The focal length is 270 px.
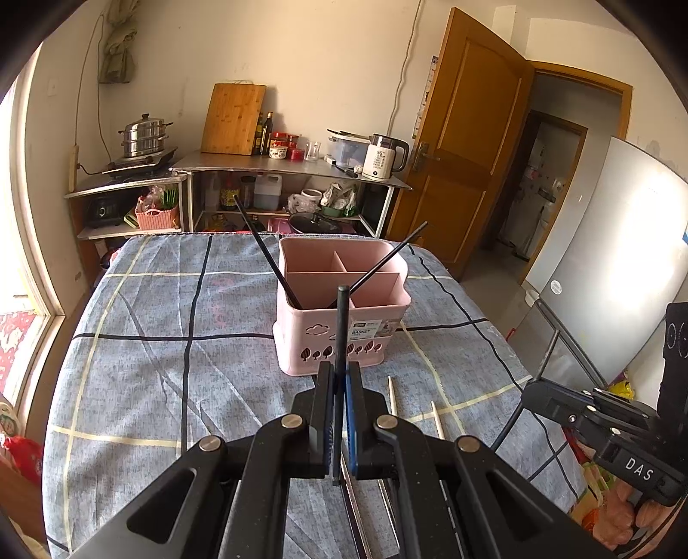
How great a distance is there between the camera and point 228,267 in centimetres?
45.8

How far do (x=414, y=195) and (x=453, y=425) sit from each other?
4.699 feet

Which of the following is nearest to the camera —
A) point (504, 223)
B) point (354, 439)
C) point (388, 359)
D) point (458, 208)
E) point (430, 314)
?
point (354, 439)

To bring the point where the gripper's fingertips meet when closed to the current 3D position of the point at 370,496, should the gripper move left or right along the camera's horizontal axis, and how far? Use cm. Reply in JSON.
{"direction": "right", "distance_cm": 3.0}

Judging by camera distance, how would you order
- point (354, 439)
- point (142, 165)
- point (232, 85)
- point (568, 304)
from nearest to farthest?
point (354, 439), point (568, 304), point (142, 165), point (232, 85)

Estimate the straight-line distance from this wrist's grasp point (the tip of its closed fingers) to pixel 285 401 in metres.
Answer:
0.188

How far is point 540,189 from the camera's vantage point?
269.8 cm

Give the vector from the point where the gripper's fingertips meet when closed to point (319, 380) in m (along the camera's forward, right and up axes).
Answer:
(-0.026, -0.008, 0.002)

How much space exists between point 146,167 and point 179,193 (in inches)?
8.91

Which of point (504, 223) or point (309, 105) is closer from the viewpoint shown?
point (309, 105)

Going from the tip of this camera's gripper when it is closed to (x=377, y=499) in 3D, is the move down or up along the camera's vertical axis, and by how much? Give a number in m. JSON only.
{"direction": "down", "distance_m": 0.171}

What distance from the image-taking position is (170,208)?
40.12 inches

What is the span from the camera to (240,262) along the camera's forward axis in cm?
47.5

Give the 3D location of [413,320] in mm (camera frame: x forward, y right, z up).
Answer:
(452, 128, -35)

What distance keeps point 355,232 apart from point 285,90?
1.018 meters

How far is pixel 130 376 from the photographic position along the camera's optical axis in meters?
0.245

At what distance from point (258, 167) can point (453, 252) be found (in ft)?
4.861

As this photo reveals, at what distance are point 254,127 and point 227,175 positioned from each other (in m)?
0.316

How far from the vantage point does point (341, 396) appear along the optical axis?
110mm

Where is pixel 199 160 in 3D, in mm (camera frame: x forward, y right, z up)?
(1045, -703, 700)

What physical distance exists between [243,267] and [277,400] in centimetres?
27.7

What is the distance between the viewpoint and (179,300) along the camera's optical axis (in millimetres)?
366

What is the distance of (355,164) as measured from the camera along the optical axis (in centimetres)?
133.9

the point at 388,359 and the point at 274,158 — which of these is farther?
the point at 274,158

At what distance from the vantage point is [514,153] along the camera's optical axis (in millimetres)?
1378

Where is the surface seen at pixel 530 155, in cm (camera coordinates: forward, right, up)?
(224.8, 233.5, 179.9)

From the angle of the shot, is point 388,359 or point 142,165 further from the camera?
point 142,165
